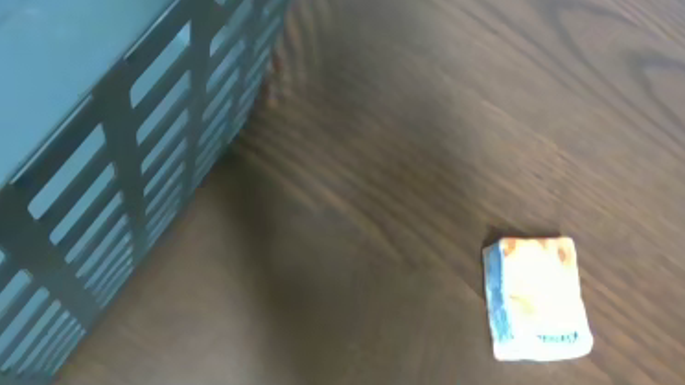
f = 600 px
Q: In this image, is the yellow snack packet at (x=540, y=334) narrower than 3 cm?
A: no
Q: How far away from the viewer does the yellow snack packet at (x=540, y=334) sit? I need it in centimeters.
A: around 36.1 cm
